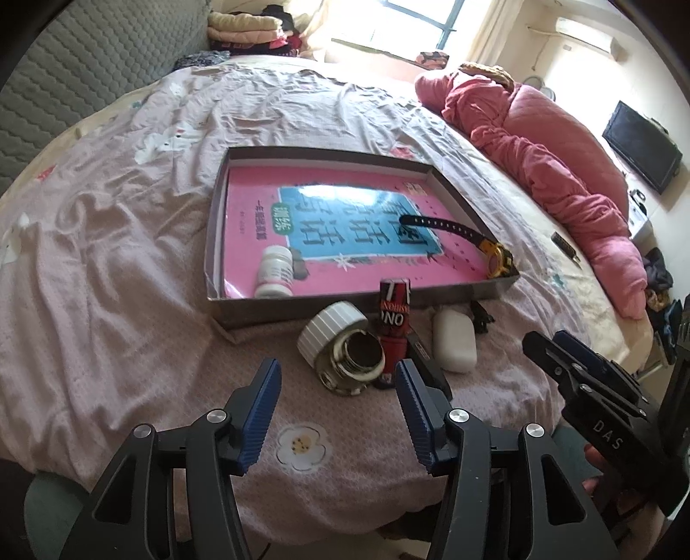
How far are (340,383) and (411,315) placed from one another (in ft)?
0.31

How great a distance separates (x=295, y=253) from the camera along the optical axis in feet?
0.75

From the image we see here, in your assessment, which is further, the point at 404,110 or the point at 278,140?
the point at 404,110

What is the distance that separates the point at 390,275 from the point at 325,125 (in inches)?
14.82

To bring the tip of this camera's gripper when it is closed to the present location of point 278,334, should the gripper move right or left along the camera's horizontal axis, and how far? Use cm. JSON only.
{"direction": "left", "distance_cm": 4.5}

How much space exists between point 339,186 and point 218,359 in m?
0.24

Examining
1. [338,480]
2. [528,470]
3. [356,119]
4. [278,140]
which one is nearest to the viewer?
[528,470]

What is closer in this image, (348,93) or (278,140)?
(278,140)

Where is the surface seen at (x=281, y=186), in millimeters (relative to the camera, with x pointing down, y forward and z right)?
(-126, 284, -68)

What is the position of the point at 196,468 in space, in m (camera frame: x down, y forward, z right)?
(0.045, 0.051, -0.038)

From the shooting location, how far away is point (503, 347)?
0.23m

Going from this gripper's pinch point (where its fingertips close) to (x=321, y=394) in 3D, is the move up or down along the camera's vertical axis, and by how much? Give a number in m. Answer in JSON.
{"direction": "down", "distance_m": 0.031}

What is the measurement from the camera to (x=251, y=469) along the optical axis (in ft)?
0.43

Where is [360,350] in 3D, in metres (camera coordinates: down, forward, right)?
(0.034, 0.163, 0.012)

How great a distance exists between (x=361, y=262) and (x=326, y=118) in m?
0.41

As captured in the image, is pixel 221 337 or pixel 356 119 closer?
pixel 221 337

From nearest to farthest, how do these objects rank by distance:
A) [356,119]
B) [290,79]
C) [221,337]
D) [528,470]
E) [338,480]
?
[528,470] → [338,480] → [221,337] → [356,119] → [290,79]

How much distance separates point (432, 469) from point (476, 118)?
1.03 metres

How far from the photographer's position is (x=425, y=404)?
84 millimetres

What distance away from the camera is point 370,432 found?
162mm

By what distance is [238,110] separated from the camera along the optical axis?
41.9cm

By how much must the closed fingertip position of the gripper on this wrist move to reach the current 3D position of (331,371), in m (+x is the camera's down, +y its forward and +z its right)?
(0.015, 0.037, -0.006)

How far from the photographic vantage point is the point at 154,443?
0.190 ft

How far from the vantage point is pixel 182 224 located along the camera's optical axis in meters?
0.22

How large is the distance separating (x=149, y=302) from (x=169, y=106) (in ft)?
1.65

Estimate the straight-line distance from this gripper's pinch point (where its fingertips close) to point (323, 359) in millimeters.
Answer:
39

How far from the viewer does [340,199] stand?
295mm
